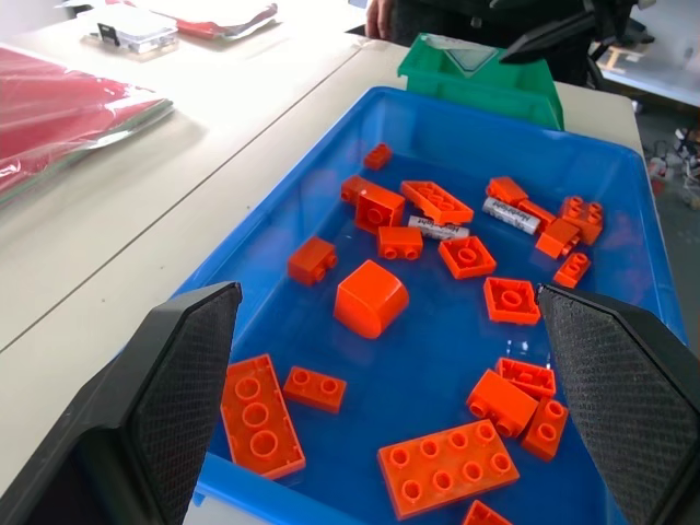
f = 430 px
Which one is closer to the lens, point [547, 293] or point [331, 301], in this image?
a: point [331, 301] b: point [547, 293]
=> b
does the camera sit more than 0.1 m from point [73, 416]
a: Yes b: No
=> b
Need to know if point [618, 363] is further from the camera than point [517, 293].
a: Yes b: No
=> b
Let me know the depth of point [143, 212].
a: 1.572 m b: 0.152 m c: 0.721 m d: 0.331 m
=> d
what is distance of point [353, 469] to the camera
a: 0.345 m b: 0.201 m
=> b
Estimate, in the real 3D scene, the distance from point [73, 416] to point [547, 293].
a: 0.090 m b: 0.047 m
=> a
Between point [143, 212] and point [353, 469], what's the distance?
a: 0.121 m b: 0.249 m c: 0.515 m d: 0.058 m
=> b
